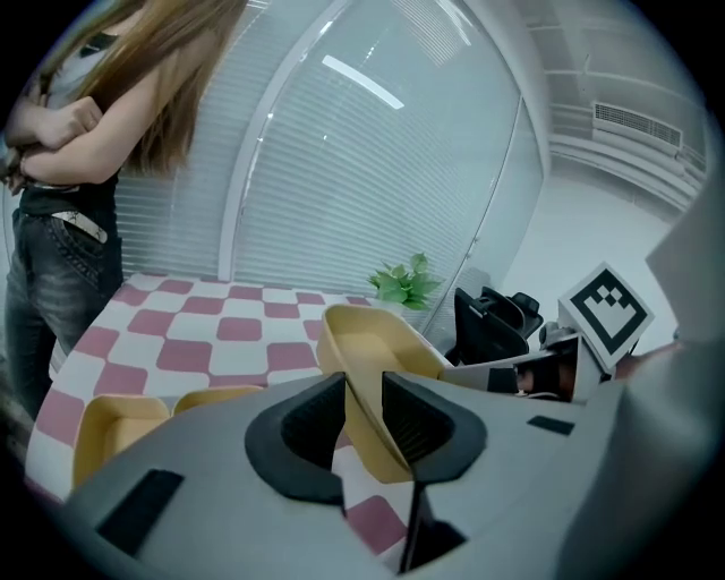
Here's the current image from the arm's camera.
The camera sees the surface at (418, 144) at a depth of 472 millimetres.
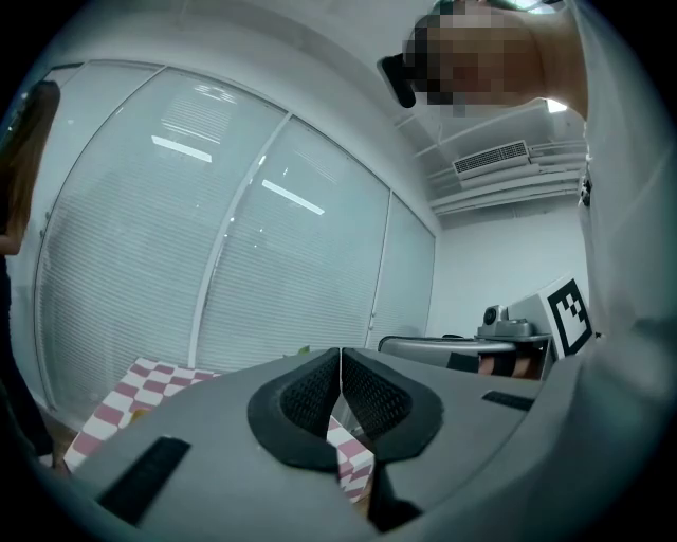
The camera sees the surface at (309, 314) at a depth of 900 millimetres.
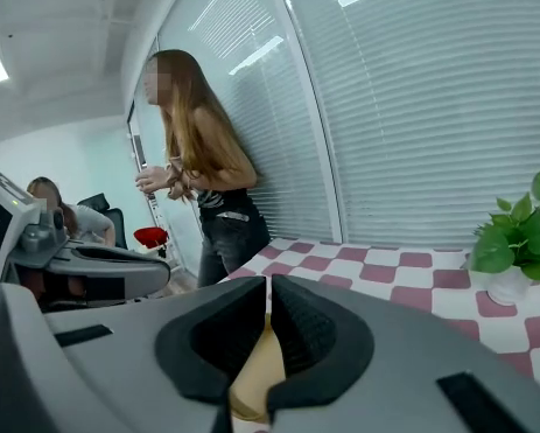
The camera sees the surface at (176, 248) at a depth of 2097 millimetres.
